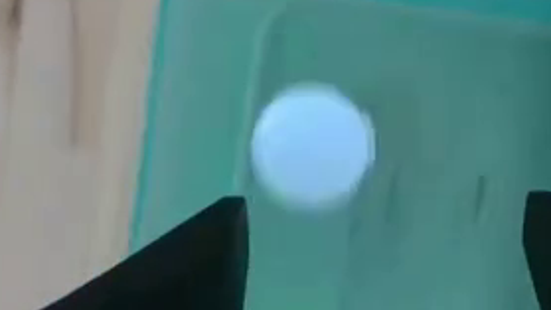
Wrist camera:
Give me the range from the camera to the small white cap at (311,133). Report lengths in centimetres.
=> Around 14 cm.
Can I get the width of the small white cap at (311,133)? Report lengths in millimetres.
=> 26 mm, roughly.
